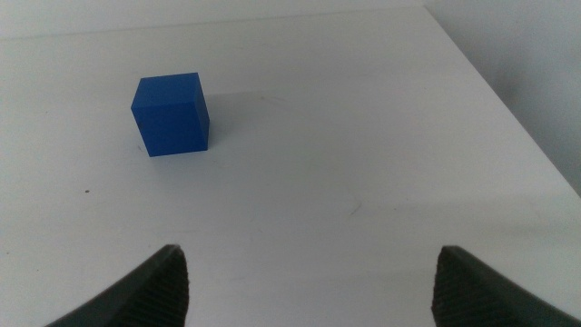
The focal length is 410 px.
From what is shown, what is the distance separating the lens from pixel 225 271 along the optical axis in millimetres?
271

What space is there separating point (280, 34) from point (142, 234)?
1.154 ft

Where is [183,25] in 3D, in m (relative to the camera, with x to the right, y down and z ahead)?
(-0.155, -0.198, 0.596)

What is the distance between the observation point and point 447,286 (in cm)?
11.0

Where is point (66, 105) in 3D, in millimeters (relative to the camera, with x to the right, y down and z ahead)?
(-240, -61, 442)

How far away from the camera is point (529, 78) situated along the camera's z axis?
581 mm

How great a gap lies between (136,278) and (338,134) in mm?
299

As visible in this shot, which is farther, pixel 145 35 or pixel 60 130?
pixel 145 35

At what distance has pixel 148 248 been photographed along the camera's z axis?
0.948 ft

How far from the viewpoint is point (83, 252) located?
28.9 centimetres

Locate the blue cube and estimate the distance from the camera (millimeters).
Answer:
(171, 114), 341 millimeters

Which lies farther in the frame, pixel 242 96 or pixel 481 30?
pixel 481 30

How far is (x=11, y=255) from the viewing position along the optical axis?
29.1cm

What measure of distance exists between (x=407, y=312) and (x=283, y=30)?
0.43 metres

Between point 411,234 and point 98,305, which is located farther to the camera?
point 411,234

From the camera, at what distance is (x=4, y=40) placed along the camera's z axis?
59.7 centimetres

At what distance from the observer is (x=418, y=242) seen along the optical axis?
280 mm

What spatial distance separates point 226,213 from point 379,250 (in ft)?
0.38
